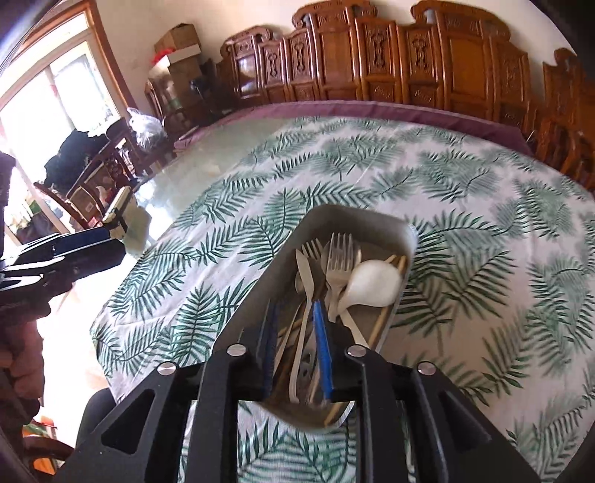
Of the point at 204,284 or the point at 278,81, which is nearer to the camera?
the point at 204,284

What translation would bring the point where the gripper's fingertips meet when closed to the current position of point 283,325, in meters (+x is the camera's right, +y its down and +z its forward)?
(-0.014, 0.040, 0.098)

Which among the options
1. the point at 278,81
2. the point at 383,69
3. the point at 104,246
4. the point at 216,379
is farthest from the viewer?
the point at 278,81

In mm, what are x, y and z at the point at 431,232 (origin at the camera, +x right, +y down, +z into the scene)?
(173, -24, 256)

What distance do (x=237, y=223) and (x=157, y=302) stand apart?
17.8 centimetres

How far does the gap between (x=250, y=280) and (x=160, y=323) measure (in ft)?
0.48

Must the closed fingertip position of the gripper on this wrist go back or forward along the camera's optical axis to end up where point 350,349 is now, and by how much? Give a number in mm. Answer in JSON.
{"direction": "back", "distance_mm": 49}

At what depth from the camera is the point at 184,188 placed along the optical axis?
0.51 m

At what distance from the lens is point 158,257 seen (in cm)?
36.2

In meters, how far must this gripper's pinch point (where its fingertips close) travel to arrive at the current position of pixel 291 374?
0.09

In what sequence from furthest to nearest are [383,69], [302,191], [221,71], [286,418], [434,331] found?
[221,71], [383,69], [302,191], [434,331], [286,418]

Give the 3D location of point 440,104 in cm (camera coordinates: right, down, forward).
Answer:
(70.0, -71.2, 77.4)

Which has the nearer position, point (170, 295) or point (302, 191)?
point (170, 295)

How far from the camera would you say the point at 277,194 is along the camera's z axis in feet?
1.25

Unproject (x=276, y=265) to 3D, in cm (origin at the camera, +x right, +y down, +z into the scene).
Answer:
(-1.9, 1.5, 22.3)

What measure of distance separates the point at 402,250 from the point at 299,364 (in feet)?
0.53

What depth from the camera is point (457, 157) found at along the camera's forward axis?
34.4 cm

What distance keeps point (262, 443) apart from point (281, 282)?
0.17 metres

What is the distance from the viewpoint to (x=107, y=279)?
1.199ft

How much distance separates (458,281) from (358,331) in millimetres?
129

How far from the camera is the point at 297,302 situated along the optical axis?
242mm

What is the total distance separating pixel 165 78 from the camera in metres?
1.20

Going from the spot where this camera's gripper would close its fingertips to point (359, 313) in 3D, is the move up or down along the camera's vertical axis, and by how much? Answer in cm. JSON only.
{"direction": "down", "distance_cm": 2.6}

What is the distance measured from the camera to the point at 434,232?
255 millimetres

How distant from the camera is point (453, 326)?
0.18m

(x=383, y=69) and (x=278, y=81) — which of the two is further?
(x=278, y=81)

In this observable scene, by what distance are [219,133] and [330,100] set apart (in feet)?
2.47
